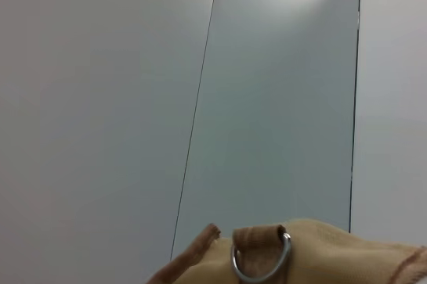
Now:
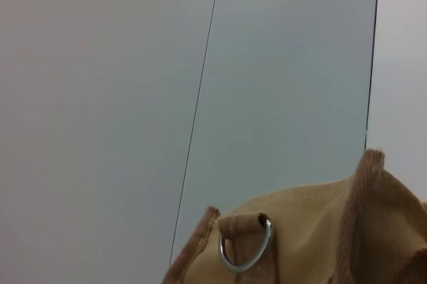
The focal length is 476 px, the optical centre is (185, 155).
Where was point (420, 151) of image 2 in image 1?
[401, 203]
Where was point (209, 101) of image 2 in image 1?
[199, 157]
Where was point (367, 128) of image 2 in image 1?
[351, 181]
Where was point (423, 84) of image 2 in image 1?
[402, 140]
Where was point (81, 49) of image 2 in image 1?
[78, 111]
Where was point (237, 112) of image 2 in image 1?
[226, 167]
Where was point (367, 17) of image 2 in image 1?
[347, 77]
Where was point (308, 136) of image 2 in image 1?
[294, 189]
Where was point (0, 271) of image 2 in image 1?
out of view
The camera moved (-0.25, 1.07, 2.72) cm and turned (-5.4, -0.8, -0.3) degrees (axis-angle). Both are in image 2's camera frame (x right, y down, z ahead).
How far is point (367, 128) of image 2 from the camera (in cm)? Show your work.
Match in image 1: (351, 181)
Lens distortion: small
Without the rotation = (351, 181) rotated by (5.4, 0.8, 0.3) degrees = (358, 137)
Shift in x = 358 − 367 = -9 px, too small to triangulate
Depth by eye ≈ 68.4 cm
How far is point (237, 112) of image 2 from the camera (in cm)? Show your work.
Match in image 1: (226, 167)
Lens distortion: small
Without the rotation = (226, 167) rotated by (5.4, 0.8, 0.3) degrees = (233, 122)
Shift in y = 122 − 112 = 10 px
Pixels from centre = 122 − 155 = -33 px
Depth = (focal length × move down − pixels from centre × move ahead) ÷ shift = (476 × 1.07 − (-33) × 2.72) ÷ 10 = (509.32 − (-89.76)) ÷ 10 = 599.08 ÷ 10 = 59.9 cm
